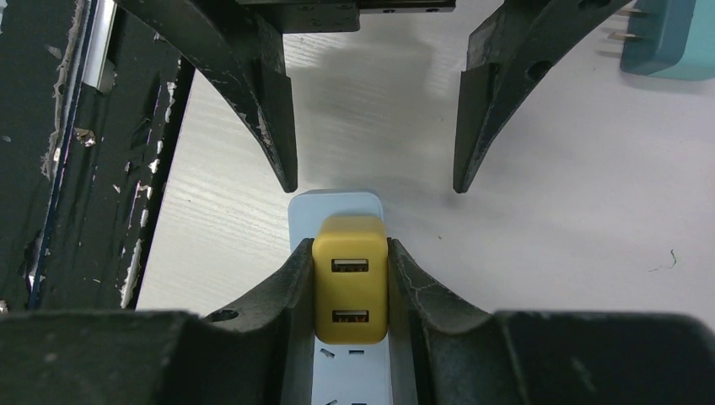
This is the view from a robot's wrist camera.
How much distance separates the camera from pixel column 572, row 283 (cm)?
21.7 centimetres or so.
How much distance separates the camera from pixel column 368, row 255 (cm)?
12.1 centimetres or so.
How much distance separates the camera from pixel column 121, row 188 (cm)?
22.9 centimetres or so.
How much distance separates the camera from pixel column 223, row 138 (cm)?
22.4 centimetres or so.
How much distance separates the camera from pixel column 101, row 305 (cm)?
23.6 centimetres or so.
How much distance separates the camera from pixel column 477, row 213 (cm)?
21.8 centimetres or so.
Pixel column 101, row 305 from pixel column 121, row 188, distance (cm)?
About 7.9 centimetres apart.
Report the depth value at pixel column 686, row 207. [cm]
Its depth is about 21.0 centimetres.
